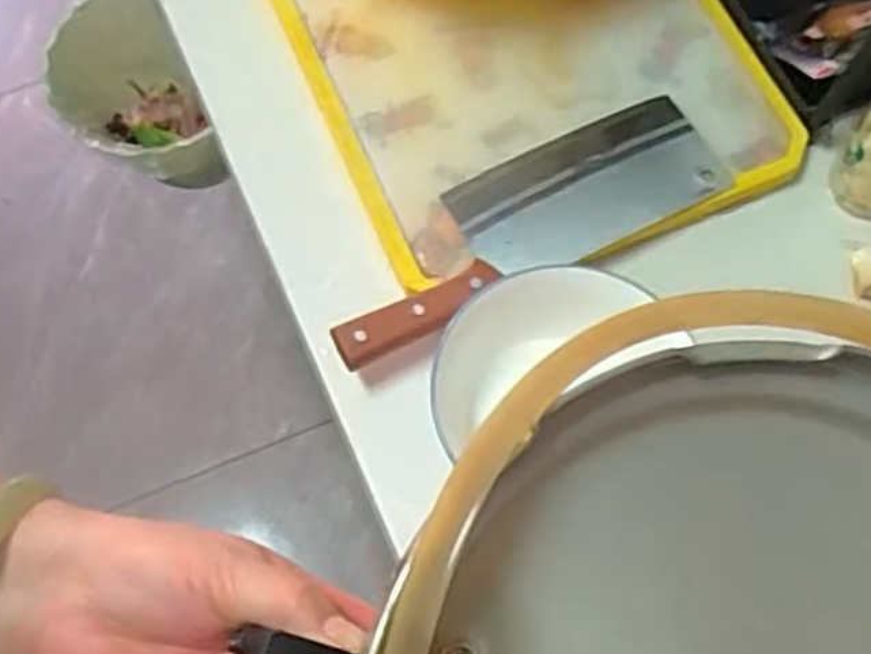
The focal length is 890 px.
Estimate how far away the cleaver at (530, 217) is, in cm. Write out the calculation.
Edge pixels: (331, 332), (713, 153)
True size ~ 28.0 cm
Size in the image = sqrt((713 - 331)**2 + (332 - 153)**2) = 422 px
Depth = focal length * true size / size in the image = 890 * 28.0 / 422 = 59.1 cm
